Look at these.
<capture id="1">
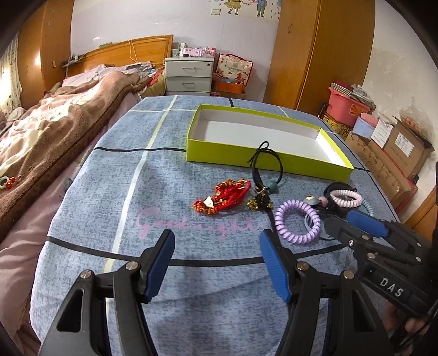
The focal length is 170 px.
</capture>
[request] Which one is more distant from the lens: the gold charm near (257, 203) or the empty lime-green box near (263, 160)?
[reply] the empty lime-green box
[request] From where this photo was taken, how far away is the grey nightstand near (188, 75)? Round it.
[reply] about 1.12 meters
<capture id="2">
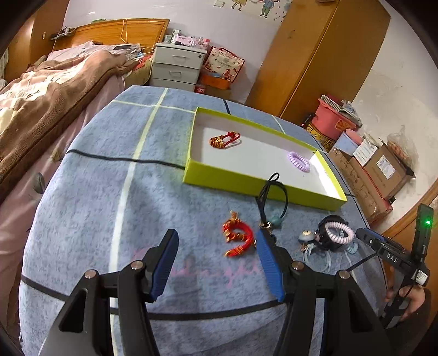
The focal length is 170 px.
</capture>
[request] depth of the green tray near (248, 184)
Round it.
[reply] about 0.19 meters
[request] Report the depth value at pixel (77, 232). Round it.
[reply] about 0.11 meters
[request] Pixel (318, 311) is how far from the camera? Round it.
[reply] about 0.12 meters
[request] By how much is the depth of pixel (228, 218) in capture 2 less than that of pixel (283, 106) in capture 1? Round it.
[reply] 1.01 meters
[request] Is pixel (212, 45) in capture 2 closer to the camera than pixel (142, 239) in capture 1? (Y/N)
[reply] N
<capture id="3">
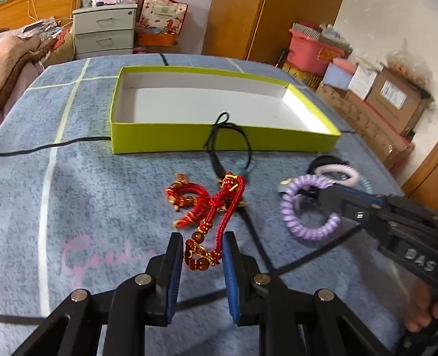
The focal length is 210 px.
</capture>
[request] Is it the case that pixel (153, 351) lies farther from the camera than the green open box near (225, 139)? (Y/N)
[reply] N
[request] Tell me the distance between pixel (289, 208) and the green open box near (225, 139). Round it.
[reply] about 0.09 meters
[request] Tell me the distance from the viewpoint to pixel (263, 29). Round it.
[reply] about 0.94 meters
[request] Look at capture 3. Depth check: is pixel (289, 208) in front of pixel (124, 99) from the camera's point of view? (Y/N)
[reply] Y
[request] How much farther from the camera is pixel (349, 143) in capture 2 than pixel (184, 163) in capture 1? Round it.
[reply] 0.58 meters
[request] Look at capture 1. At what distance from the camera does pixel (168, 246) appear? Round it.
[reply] about 0.10 meters
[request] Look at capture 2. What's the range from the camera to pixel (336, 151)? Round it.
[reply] about 0.69 meters
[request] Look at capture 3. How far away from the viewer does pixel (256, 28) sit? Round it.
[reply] about 0.93 meters
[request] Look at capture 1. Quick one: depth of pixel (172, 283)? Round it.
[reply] about 0.11 meters
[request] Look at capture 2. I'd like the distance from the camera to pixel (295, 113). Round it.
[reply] about 1.04 meters
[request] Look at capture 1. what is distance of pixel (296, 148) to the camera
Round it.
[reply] about 0.29 meters
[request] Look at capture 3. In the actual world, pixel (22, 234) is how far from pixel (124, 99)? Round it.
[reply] about 0.20 meters
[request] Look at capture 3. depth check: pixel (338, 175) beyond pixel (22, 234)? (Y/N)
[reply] Y
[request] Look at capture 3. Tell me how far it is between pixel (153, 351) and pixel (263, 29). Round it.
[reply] about 1.28 meters
